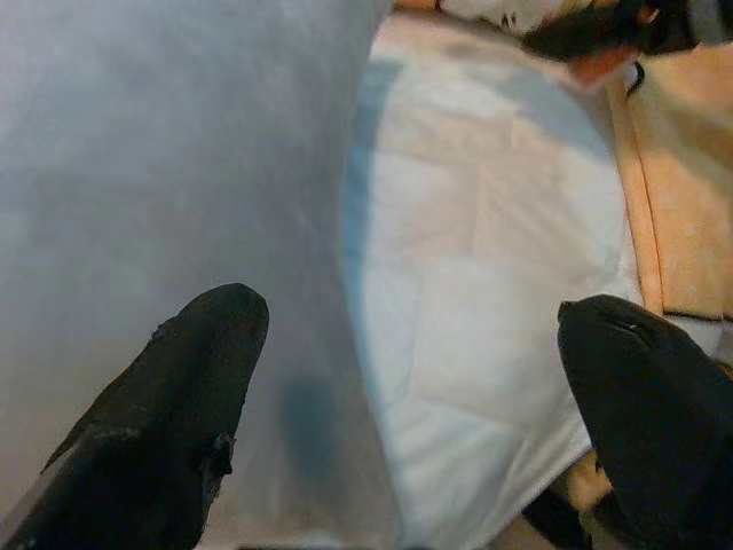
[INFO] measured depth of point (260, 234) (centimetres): 17.0
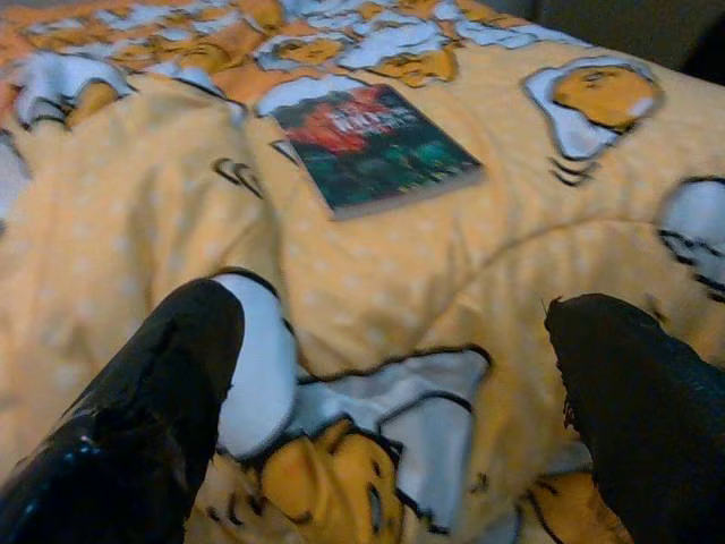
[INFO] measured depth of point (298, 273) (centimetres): 31.6
